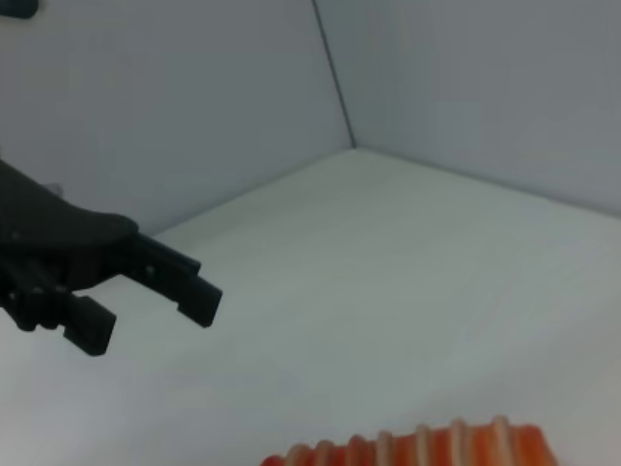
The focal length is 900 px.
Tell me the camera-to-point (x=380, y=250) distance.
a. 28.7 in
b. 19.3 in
a
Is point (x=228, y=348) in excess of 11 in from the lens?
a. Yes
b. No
a
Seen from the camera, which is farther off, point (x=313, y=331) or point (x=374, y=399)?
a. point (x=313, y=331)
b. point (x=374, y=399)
a
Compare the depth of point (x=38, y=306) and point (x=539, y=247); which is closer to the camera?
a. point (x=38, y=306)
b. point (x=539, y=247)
a
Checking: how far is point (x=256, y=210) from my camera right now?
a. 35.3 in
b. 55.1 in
a
